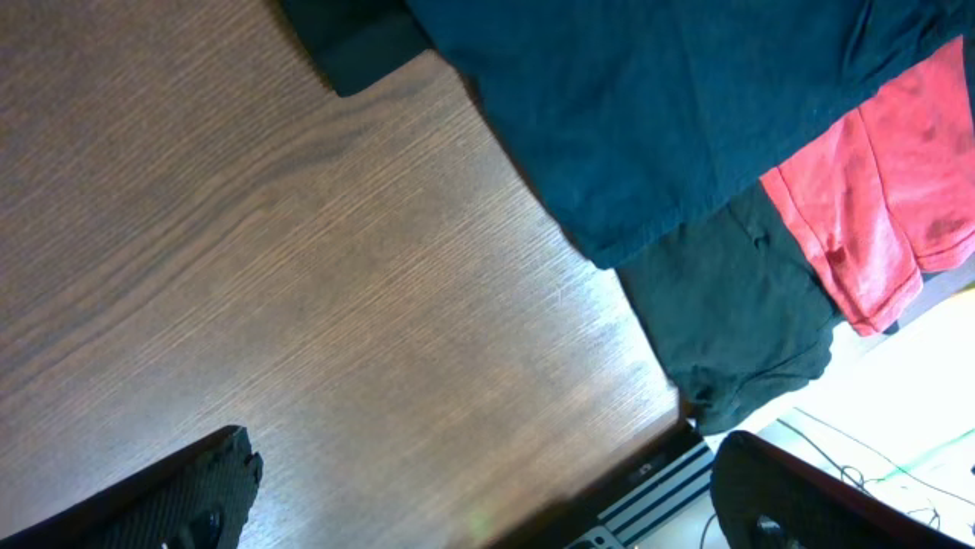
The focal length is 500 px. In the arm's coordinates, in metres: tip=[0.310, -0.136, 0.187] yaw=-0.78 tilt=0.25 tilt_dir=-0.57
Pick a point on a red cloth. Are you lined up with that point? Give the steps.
Red cloth: pixel (872, 191)
Spot straight below the gripper: (399, 207)
Error right in the image ≈ 0.299 m
Error up in the image ≈ 0.002 m
Image right, in the arm's axes = (cos(yaw), sin(yaw)) = (cos(-0.78), sin(-0.78)) = (0.711, -0.703)
Image up, in the arm's axes = (-sin(yaw), cos(yaw)) = (0.703, 0.711)
Move = error right · image right + error up · image up = 0.299 · (0.711, -0.703) + 0.002 · (0.703, 0.711) = (0.214, -0.209) m
Target = tip + move = (0.310, -0.136) + (0.214, -0.209) = (0.524, -0.345) m
Distance to move = √(0.214² + (-0.209)²) = 0.299 m
Lined up (within 0.02 m)? 0.299 ≥ 0.02, so no
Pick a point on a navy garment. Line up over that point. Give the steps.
Navy garment: pixel (655, 98)
Spot straight below the gripper: (399, 207)
Error right in the image ≈ 0.134 m
Error up in the image ≈ 0.058 m
Image right, in the arm's axes = (cos(yaw), sin(yaw)) = (cos(-0.78), sin(-0.78)) = (0.711, -0.703)
Image up, in the arm's axes = (-sin(yaw), cos(yaw)) = (0.703, 0.711)
Move = error right · image right + error up · image up = 0.134 · (0.711, -0.703) + 0.058 · (0.703, 0.711) = (0.136, -0.053) m
Target = tip + move = (0.310, -0.136) + (0.136, -0.053) = (0.446, -0.189) m
Distance to move = √(0.136² + (-0.053)²) = 0.146 m
Lined up already (within 0.02 m)? 0.146 ≥ 0.02, so no
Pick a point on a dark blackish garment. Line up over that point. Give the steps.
Dark blackish garment: pixel (736, 311)
Spot straight below the gripper: (399, 207)
Error right in the image ≈ 0.224 m
Error up in the image ≈ -0.082 m
Image right, in the arm's axes = (cos(yaw), sin(yaw)) = (cos(-0.78), sin(-0.78)) = (0.711, -0.703)
Image up, in the arm's axes = (-sin(yaw), cos(yaw)) = (0.703, 0.711)
Move = error right · image right + error up · image up = 0.224 · (0.711, -0.703) + (-0.082) · (0.703, 0.711) = (0.102, -0.216) m
Target = tip + move = (0.310, -0.136) + (0.102, -0.216) = (0.412, -0.352) m
Distance to move = √(0.102² + (-0.216)²) = 0.239 m
Lined up already (within 0.02 m)? 0.239 ≥ 0.02, so no
